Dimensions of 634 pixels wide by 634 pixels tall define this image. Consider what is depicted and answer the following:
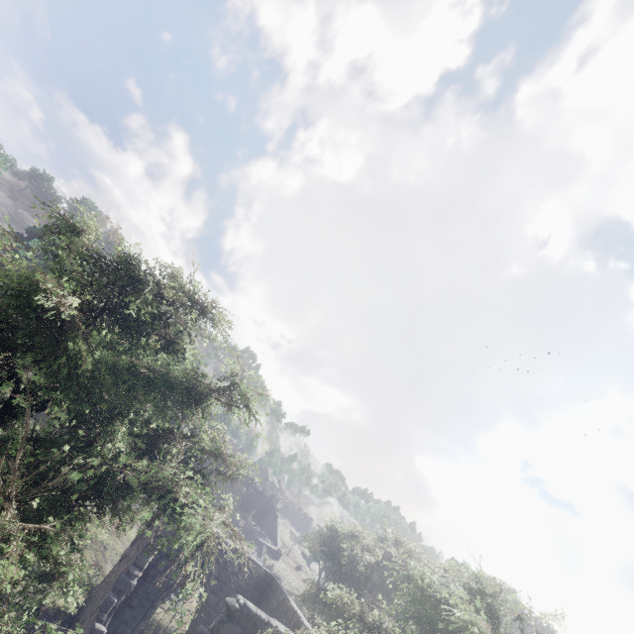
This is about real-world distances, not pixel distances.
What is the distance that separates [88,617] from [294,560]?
4754 cm

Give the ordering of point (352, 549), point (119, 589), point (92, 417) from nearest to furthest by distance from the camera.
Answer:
1. point (92, 417)
2. point (119, 589)
3. point (352, 549)

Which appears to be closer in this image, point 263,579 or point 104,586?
point 104,586

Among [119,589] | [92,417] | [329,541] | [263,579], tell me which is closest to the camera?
[92,417]

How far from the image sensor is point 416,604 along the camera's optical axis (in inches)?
198

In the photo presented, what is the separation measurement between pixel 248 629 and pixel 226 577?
573cm

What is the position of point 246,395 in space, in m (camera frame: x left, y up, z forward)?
(1.27, -1.41, 5.67)

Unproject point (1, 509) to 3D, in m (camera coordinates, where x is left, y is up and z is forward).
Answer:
(3.27, -2.00, 3.28)

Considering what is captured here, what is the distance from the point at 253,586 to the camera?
13242mm

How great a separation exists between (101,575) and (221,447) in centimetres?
1257

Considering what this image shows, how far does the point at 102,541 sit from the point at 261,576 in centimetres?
850

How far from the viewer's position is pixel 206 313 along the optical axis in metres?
6.06

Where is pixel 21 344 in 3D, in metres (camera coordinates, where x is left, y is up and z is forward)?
(4.95, -0.46, 5.31)

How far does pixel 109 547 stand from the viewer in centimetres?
1558

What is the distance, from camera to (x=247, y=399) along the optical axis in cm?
557

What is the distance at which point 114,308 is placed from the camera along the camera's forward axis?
221 inches

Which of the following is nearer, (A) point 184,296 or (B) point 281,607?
(A) point 184,296

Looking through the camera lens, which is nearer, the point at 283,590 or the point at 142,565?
the point at 142,565

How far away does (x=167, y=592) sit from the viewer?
12.0 metres

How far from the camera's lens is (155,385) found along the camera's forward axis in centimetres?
523

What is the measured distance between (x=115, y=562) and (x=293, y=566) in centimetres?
3975

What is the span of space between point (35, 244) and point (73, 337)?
32.5 m

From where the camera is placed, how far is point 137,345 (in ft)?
17.7
